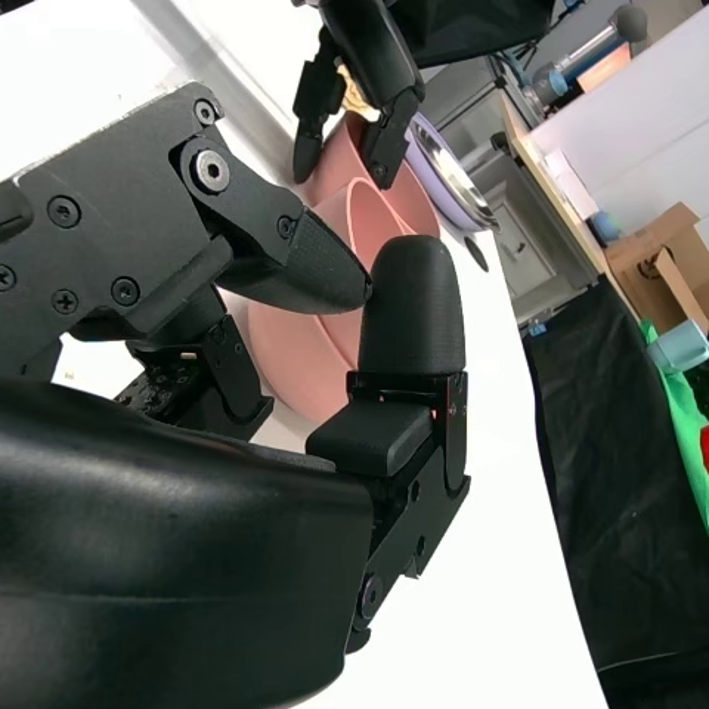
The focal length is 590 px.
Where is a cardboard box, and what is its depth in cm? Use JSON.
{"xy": [665, 269], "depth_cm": 188.6}
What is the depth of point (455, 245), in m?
0.707
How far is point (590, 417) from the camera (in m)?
0.952
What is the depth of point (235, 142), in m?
0.393
